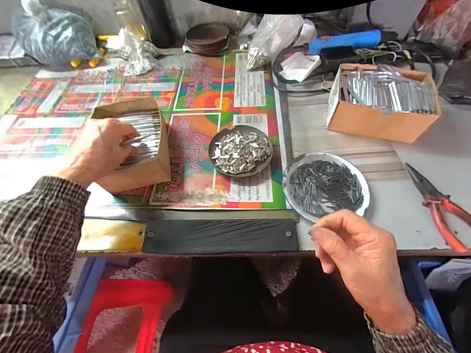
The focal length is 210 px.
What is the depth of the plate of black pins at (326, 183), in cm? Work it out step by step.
Opposite edges: (282, 187), (368, 187)
Physical size ≈ 14.5 cm
Size in the image = 368 - 282 = 86 px
Distance from the camera = focal length · physical size / size in the image = 210 · 14.5 / 86 = 35.4 cm
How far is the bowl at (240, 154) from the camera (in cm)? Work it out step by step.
Opposite edges: (208, 150), (272, 150)
Physical size ≈ 11.9 cm
Size in the image = 272 - 208 = 64 px
Distance from the camera = focal length · physical size / size in the image = 210 · 11.9 / 64 = 39.0 cm
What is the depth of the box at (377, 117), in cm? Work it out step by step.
Opposite edges: (329, 94), (441, 111)
Physical size ≈ 21.8 cm
Size in the image = √((441 - 329)² + (111 - 94)²) = 113 px
Distance from the camera = focal length · physical size / size in the image = 210 · 21.8 / 113 = 40.5 cm
